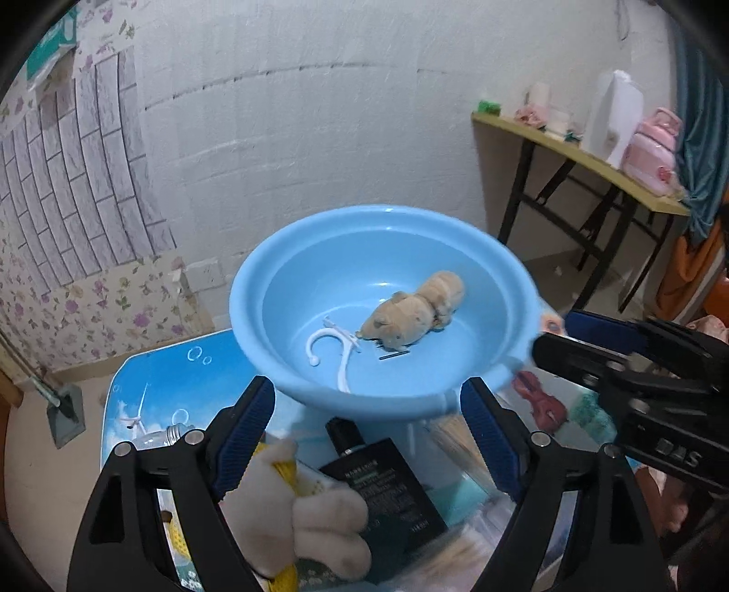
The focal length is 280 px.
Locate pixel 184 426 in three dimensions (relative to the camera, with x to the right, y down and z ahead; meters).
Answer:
(-0.162, 0.110, 0.194)

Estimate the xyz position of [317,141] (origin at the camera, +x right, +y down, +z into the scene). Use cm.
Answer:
(-11.8, -39.6, 59.3)

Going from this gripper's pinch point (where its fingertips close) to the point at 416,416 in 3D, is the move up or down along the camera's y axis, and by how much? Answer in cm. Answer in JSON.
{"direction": "down", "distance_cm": 2.3}

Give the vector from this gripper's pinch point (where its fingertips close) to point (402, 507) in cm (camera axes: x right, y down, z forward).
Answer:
(2.4, 10.1, 2.0)

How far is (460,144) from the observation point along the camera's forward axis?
0.71 meters

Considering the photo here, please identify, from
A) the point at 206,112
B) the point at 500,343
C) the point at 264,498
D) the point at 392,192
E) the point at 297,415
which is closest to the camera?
the point at 264,498

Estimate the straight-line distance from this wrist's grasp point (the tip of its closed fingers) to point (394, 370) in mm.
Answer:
135

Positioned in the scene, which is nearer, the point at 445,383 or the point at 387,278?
the point at 445,383

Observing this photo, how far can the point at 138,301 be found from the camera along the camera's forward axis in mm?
675

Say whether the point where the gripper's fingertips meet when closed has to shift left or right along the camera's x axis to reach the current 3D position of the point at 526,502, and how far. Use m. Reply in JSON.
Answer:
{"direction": "right", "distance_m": 0.037}

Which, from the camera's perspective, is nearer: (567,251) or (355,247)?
(355,247)

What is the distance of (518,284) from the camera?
0.22 m

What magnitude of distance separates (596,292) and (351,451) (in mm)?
1671

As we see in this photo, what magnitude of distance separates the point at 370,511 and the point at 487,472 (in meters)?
0.10

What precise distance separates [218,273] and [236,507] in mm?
763

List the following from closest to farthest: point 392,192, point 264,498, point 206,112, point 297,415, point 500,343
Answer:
1. point 264,498
2. point 500,343
3. point 297,415
4. point 206,112
5. point 392,192

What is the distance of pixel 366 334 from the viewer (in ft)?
0.91

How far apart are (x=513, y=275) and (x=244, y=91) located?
0.64m

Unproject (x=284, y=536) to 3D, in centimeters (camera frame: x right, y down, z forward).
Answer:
(-4.0, 11.4, 9.8)

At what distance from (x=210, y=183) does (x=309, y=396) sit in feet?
2.12

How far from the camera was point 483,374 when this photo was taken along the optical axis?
0.15 meters

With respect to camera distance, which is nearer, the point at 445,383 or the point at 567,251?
the point at 445,383

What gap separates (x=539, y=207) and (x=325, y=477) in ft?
2.87

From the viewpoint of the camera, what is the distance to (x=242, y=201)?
0.63 meters

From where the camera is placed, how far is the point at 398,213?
1.020ft

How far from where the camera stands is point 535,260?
1.25 m

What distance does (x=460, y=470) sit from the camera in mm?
188
